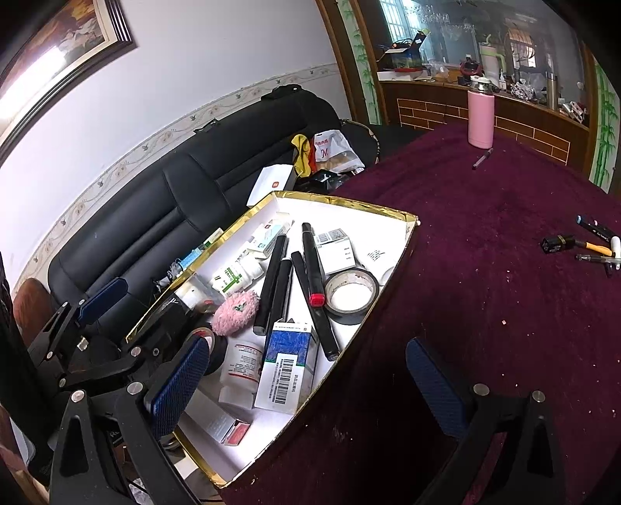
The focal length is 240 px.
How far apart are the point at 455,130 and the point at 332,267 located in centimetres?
59.2

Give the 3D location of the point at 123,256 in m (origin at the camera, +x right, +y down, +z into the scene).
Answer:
(-0.801, -0.051, 0.813)

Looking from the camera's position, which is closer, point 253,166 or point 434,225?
point 434,225

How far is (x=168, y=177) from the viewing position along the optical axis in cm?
85.9

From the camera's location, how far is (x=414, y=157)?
16.38 inches

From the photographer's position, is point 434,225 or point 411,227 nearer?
point 411,227

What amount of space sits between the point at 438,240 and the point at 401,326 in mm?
132

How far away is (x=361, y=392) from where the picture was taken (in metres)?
0.183

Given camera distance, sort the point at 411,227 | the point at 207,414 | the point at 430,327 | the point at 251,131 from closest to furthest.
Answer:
the point at 207,414, the point at 430,327, the point at 411,227, the point at 251,131

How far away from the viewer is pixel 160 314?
0.428 ft

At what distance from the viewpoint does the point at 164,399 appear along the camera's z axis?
64 millimetres

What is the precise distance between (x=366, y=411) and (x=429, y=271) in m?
0.166

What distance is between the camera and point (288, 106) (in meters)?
1.085

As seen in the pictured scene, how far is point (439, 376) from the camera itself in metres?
0.073

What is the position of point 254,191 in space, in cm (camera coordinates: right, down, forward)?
(-24.3, -35.2, 103.3)

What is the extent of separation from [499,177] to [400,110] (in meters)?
1.075

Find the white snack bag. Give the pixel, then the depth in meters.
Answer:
(330, 150), 1.056 meters

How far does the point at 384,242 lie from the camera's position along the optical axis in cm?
28.2

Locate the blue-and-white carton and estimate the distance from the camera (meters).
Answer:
(285, 369), 0.173 meters
